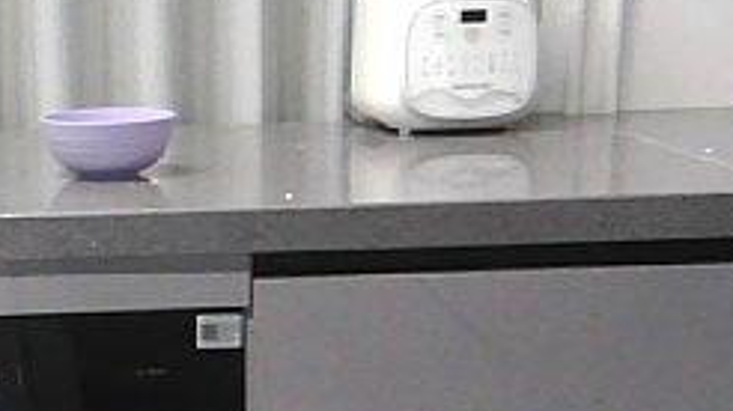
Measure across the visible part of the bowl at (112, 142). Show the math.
Physical size ≈ 11.5 cm
Endpoints: (46, 142), (168, 142)
Apparent size = 168 − 46 = 122 px
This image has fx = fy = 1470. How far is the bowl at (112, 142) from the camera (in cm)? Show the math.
Depth = focal length × physical size / apparent size = 1470 × 11.5 / 122 = 138.6 cm
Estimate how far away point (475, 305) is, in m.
1.270
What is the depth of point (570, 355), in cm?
128.6
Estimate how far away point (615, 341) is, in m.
1.283
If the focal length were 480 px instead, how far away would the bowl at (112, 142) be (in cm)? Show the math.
Depth = focal length × physical size / apparent size = 480 × 11.5 / 122 = 45.2 cm
